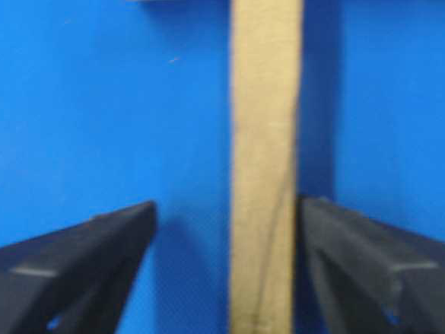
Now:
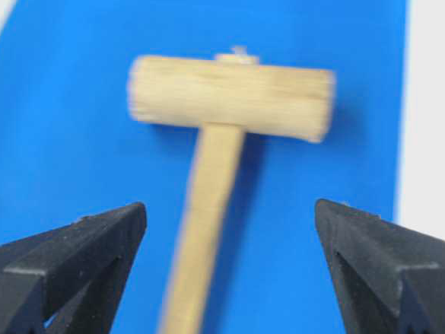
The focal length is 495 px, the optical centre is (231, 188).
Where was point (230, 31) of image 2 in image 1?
out of view
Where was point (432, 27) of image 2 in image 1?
out of view
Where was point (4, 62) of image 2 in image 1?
out of view
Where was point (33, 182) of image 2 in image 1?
out of view
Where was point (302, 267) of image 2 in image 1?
[420, 200]
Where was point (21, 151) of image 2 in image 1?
out of view
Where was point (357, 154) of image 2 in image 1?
out of view
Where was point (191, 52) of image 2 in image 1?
out of view
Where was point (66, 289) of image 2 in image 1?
on the gripper
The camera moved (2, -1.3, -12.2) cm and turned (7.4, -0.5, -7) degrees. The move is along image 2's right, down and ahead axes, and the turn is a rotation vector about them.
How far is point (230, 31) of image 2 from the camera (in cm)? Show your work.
Same point in image 1: out of view, so can't triangulate
Estimated depth ≈ 34.7 cm
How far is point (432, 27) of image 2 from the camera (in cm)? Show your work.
Same point in image 1: out of view, so can't triangulate
Estimated depth ≈ 33.0 cm
